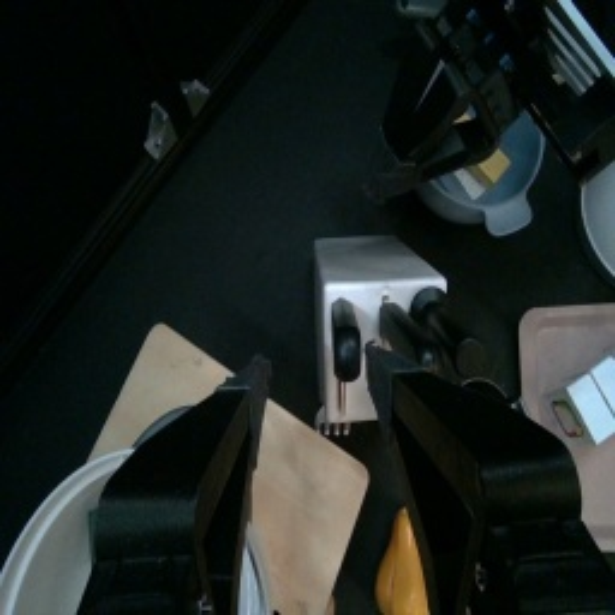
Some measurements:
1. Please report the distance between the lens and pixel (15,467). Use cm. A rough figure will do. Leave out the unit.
33
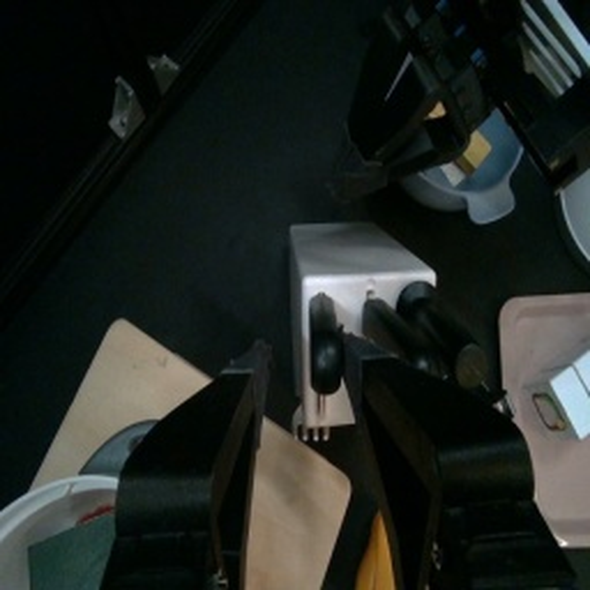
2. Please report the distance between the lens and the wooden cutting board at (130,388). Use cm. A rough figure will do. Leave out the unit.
19
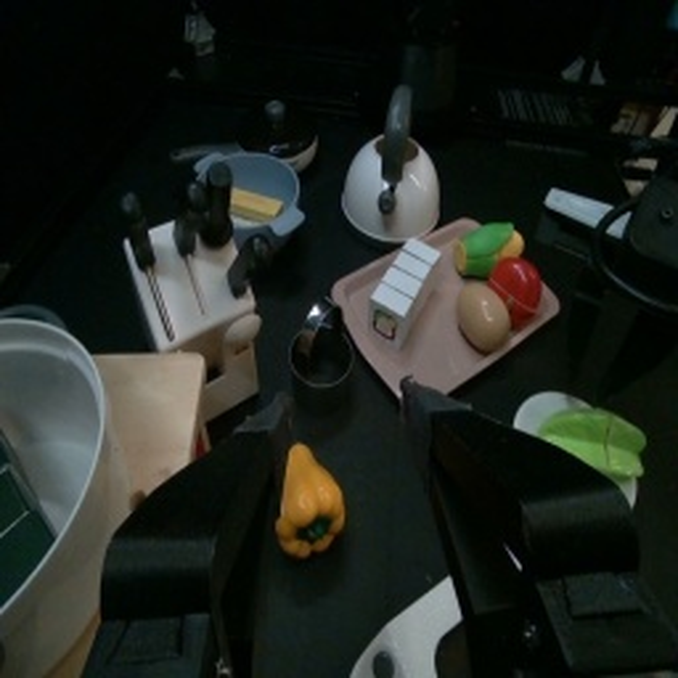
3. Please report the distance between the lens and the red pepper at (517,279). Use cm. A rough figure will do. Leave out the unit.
41
